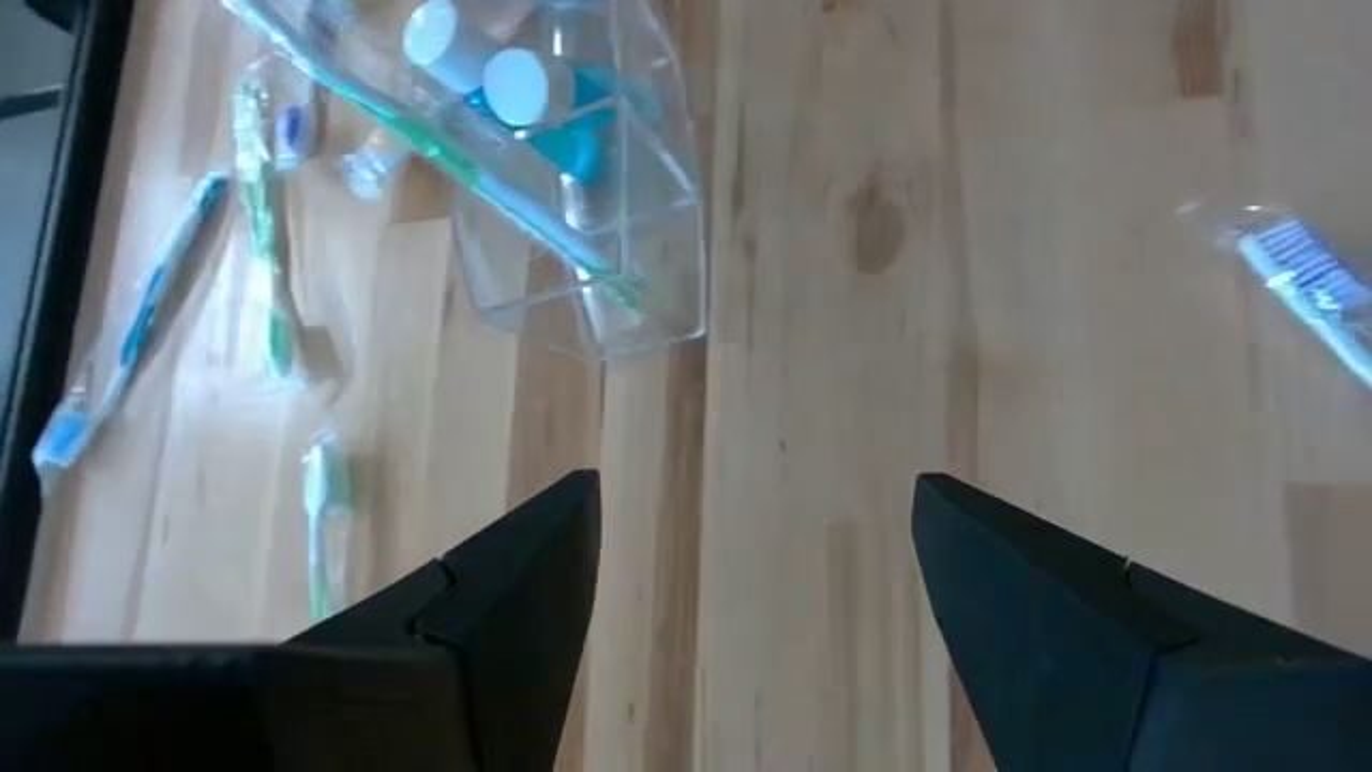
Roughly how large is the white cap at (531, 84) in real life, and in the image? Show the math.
Physical size ≈ 2.9 cm
Edges: (484, 93), (573, 77)
Size in the image = √((573 - 484)² + (93 - 77)²) = 90 px
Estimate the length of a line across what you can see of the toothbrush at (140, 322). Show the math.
Physical size ≈ 19.2 cm
Edges: (41, 479), (226, 188)
Size in the image = √((226 - 41)² + (479 - 188)²) = 345 px
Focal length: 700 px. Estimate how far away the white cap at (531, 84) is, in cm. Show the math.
Distance from the camera = focal length · physical size / size in the image = 700 · 2.9 / 90 = 22.6 cm
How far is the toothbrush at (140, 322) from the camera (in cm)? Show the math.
Distance from the camera = focal length · physical size / size in the image = 700 · 19.2 / 345 = 39.0 cm
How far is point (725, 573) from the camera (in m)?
0.258
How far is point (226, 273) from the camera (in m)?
0.378
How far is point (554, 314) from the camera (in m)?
0.303
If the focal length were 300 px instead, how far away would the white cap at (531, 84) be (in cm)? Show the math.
Distance from the camera = focal length · physical size / size in the image = 300 · 2.9 / 90 = 9.7 cm
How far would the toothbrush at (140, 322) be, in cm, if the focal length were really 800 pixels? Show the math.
Distance from the camera = focal length · physical size / size in the image = 800 · 19.2 / 345 = 44.5 cm
